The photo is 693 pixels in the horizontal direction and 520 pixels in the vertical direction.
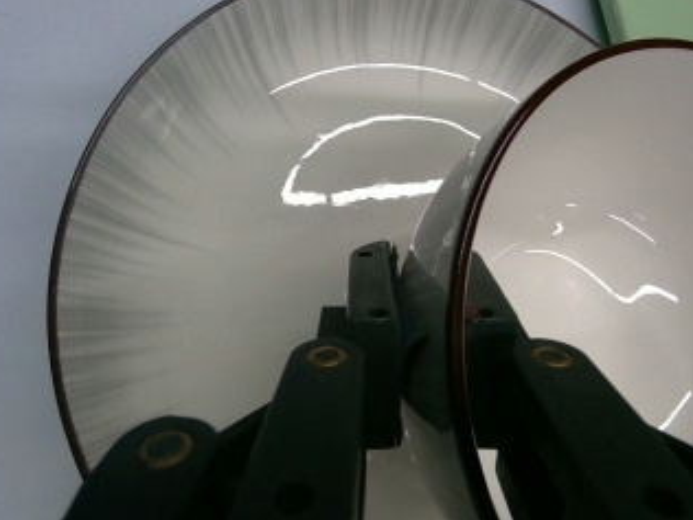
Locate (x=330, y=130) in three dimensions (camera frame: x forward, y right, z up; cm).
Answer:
(14.7, -0.5, 4.0)

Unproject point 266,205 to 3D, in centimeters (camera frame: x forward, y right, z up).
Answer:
(14.0, -2.3, 1.6)

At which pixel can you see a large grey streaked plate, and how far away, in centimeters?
(196, 216), 13.2 centimeters

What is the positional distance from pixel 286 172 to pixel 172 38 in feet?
0.148

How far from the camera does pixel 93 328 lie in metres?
0.112

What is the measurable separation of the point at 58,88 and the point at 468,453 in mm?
144

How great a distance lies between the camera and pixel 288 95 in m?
0.142

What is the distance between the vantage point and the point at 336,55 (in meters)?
0.145

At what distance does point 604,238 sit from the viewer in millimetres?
135

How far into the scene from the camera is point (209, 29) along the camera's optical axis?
0.400 feet

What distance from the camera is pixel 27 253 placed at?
0.422 feet

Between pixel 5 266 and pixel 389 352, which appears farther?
pixel 5 266

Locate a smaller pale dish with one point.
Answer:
(645, 238)

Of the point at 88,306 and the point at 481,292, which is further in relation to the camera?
the point at 88,306

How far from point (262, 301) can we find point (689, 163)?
0.114 metres

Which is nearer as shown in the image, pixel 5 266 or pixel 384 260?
pixel 384 260

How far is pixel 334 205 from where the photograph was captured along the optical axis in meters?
0.145

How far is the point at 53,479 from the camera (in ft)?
0.396

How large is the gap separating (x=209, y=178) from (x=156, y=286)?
0.033 meters
